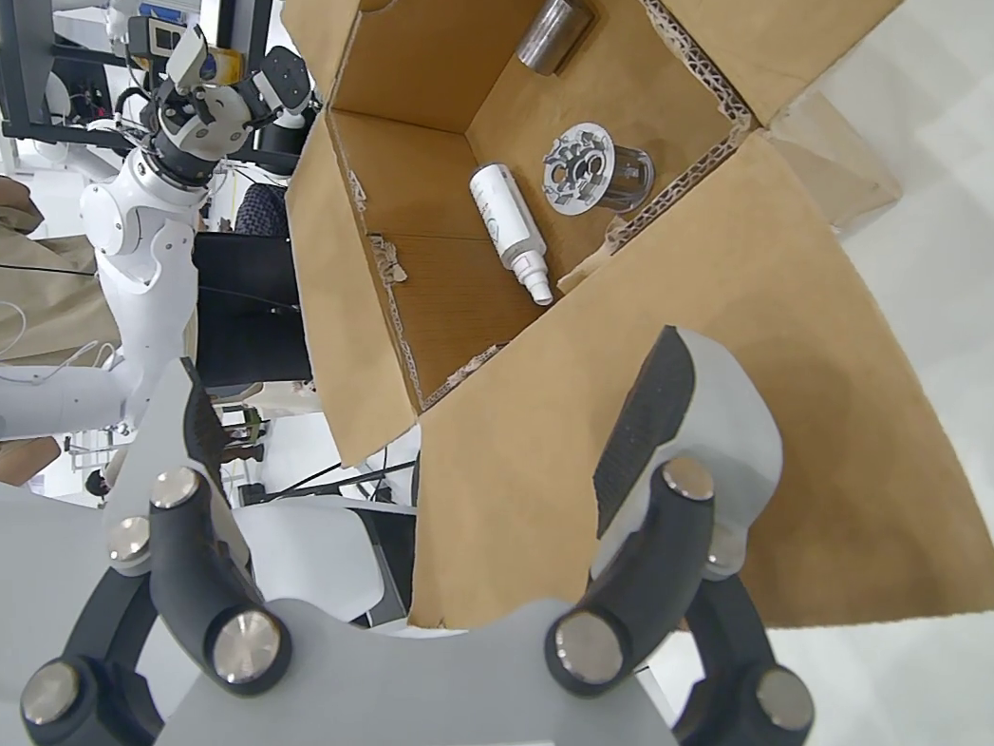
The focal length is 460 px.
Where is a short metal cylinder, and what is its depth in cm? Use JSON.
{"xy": [564, 15], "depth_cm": 31.1}
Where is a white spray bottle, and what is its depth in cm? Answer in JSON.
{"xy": [505, 214], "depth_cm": 34.7}
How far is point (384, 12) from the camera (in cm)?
31.2
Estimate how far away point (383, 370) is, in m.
0.282
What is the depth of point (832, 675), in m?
0.241
